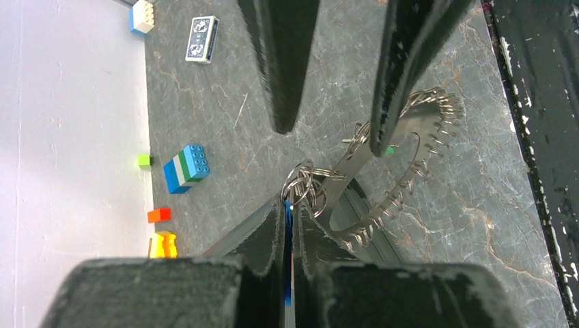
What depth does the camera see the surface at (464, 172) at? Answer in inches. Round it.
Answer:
Approximately 13 inches
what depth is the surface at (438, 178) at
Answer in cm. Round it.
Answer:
Approximately 35 centimeters
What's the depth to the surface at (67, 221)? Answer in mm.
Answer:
Approximately 580 millimeters
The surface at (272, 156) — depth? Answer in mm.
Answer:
Approximately 497 millimeters
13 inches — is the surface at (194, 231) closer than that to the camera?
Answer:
No
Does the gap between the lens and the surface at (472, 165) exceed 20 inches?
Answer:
No
